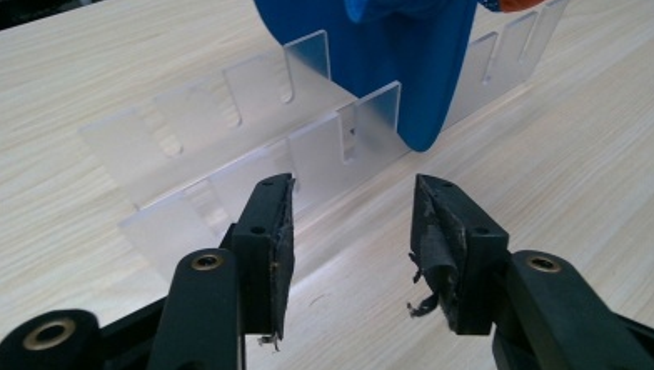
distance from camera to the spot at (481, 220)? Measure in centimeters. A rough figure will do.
8
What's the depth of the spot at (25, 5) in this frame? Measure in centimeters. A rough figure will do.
152
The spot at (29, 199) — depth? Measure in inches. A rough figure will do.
9
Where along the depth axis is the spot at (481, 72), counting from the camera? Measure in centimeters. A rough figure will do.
23
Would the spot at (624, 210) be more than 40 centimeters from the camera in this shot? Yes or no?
No.
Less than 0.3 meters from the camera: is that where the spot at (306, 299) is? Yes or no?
Yes.
